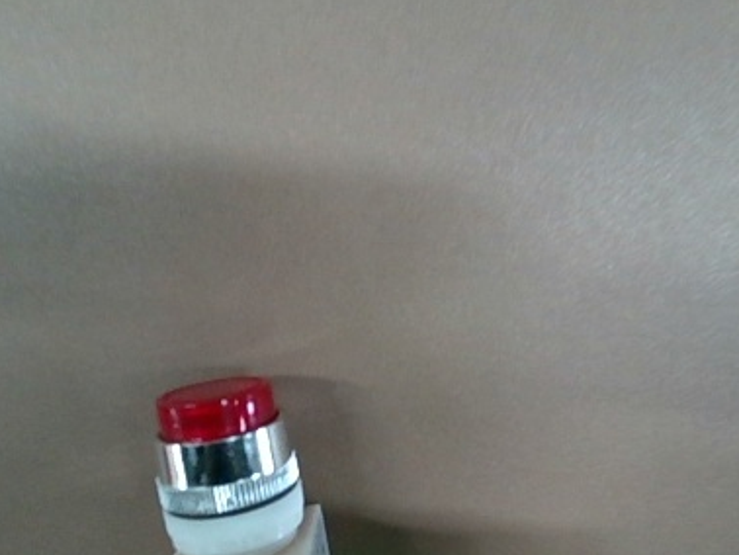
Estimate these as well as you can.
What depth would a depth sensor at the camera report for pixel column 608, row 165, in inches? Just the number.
6.5
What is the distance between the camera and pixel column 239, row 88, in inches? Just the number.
6.5
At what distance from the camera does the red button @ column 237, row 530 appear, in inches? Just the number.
5.8
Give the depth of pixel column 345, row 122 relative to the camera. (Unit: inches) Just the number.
6.5
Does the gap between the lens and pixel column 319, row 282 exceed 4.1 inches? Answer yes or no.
yes
